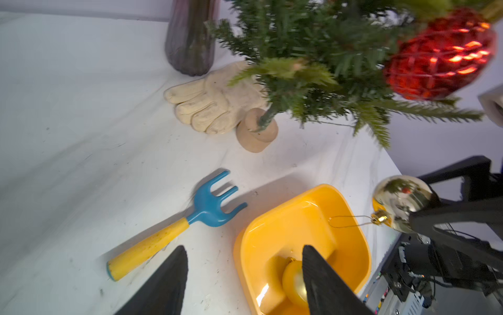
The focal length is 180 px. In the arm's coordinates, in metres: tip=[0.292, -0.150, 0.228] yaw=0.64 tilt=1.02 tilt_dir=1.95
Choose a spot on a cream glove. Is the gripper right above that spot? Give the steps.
Cream glove: pixel (213, 105)
Spot straight below the gripper: (193, 257)
Gap right in the image ≈ 0.001 m
Gap up in the image ≈ 0.265 m
Image right, in the arm's axes = (cos(yaw), sin(yaw)) = (cos(0.64), sin(0.64)) = (0.802, 0.597)
Image up, in the arm's axes = (-sin(yaw), cos(yaw)) = (-0.597, 0.802)
Move = gap right × image right + gap up × image up = 0.001 × (0.802, 0.597) + 0.265 × (-0.597, 0.802) = (-0.157, 0.213) m
Goal = tip + move = (0.292, -0.150) + (-0.157, 0.213) = (0.135, 0.063) m
Distance to move = √((-0.157)² + 0.213²) = 0.265 m
Lined up (within 0.02 m)? 0.265 ≥ 0.02, so no
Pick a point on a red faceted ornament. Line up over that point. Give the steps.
Red faceted ornament: pixel (441, 60)
Spot straight below the gripper: (193, 257)
Gap right in the image ≈ 0.098 m
Gap up in the image ≈ 0.100 m
Image right, in the arm's axes = (cos(yaw), sin(yaw)) = (cos(0.64), sin(0.64)) = (0.802, 0.597)
Image up, in the arm's axes = (-sin(yaw), cos(yaw)) = (-0.597, 0.802)
Move = gap right × image right + gap up × image up = 0.098 × (0.802, 0.597) + 0.100 × (-0.597, 0.802) = (0.019, 0.139) m
Goal = tip + move = (0.292, -0.150) + (0.019, 0.139) = (0.311, -0.011) m
Distance to move = √(0.019² + 0.139²) = 0.140 m
Lined up already (within 0.02 m)? 0.140 ≥ 0.02, so no
